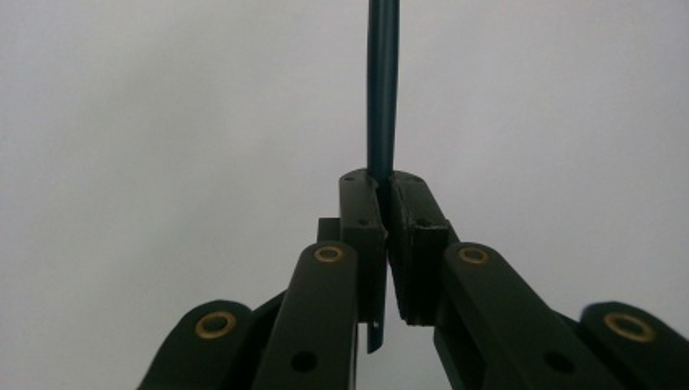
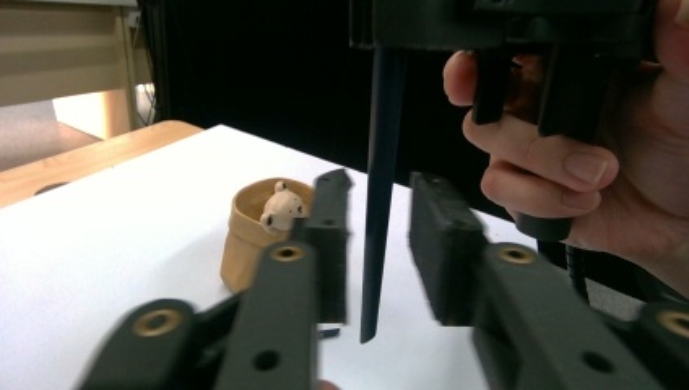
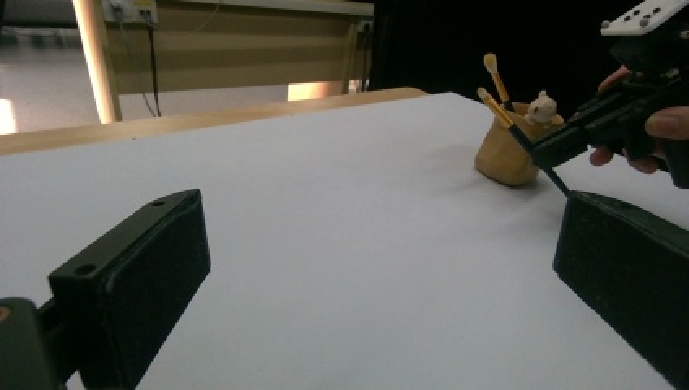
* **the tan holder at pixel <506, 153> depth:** 15.4 in.
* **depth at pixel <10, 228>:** 9.3 in.
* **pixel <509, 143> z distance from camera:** 15.3 in.
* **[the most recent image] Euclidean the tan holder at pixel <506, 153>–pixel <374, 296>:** 9.9 in.
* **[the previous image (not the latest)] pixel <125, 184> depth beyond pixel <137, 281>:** 4.3 in.
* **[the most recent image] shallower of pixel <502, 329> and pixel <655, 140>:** Pixel <502, 329>.
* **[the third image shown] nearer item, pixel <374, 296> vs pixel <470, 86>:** Pixel <374, 296>.
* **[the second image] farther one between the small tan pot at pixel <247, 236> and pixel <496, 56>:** The small tan pot at pixel <247, 236>.
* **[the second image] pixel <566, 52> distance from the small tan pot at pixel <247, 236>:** 8.4 in.
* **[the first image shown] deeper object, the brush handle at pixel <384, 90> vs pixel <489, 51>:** Pixel <489, 51>.
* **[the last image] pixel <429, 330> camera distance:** 8.6 in.
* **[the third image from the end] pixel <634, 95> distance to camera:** 8.2 in.
